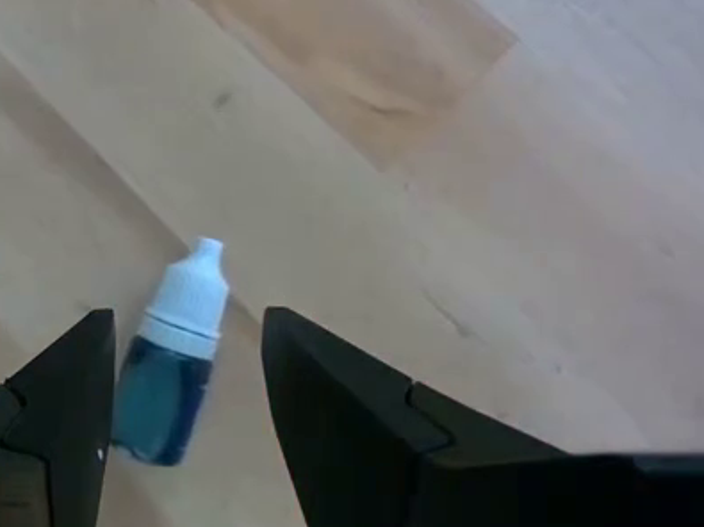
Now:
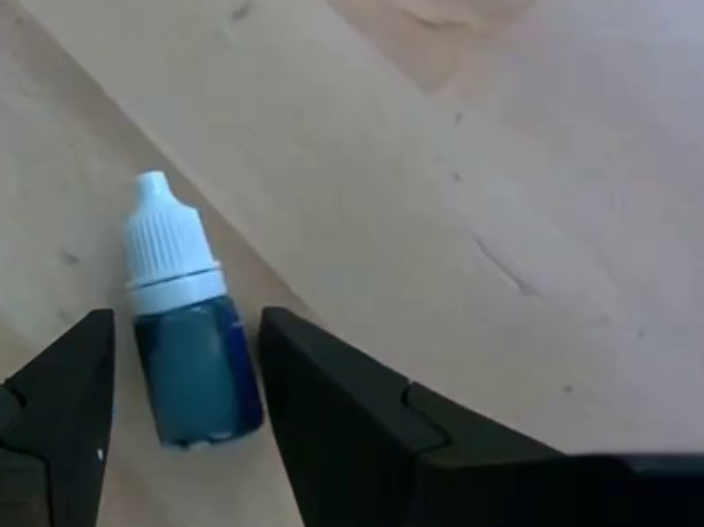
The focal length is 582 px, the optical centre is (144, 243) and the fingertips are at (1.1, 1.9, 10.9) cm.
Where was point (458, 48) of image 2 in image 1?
[405, 132]
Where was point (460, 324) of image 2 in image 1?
[411, 361]
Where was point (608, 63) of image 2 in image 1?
[525, 144]
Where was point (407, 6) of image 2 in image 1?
[361, 95]
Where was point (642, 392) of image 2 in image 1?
[561, 418]
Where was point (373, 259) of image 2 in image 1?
[338, 307]
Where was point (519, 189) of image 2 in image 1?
[458, 250]
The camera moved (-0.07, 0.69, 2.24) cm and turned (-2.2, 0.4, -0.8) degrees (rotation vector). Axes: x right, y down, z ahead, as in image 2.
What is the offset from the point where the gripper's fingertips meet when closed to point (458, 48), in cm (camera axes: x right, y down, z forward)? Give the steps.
In image 1: (405, 132)
Lens distortion: small
Corrected for the turn = (405, 132) rotated by (2.2, -0.4, 0.8) degrees = (404, 113)
Disparity in y = 113 - 48 = 65 px
Pixels from centre = 113 - 243 = -130 px
Depth = (focal length * move down - pixels from centre * move ahead) / disparity = (582 * 0.69 - (-130) * 2.24) / 65 = (401.58 - (-291.2)) / 65 = 692.78 / 65 = 10.7 cm
Right of the camera = (x - centre x) * depth / focal length = (458 - 144) * 10.7 / 582 = 5.8 cm
Down from the camera = (y - centre y) * depth / focal length = (48 - 243) * 10.7 / 582 = -3.6 cm
Offset = (right, down, depth) - fingertips = (5.8, -3.6, 10.7) - (1.1, 1.9, 10.9) = (4.7, -5.5, -0.2) cm
If I closed now, would that point be between the fingertips? no
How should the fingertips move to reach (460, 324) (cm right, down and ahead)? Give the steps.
In image 1: (411, 361)
Lens distortion: small
Corrected for the turn = (411, 361) rotated by (2.2, -0.4, 0.8) degrees = (403, 341)
Disparity in x = 403 - 460 = -57 px
Pixels from centre = 403 - 144 = 259 px
Depth = (focal length * move right - pixels from centre * move ahead) / disparity = (582 * (-0.07) - 259 * 2.24) / (-57) = (-40.74 - 580.16) / (-57) = -620.9 / (-57) = 10.9 cm
Right of the camera = (x - centre x) * depth / focal length = (460 - 144) * 10.9 / 582 = 5.9 cm
Down from the camera = (y - centre y) * depth / focal length = (324 - 243) * 10.9 / 582 = 1.5 cm
Offset = (right, down, depth) - fingertips = (5.9, 1.5, 10.9) - (1.1, 1.9, 10.9) = (4.8, -0.4, 0.0) cm
If I closed now, would that point be between the fingertips? maybe
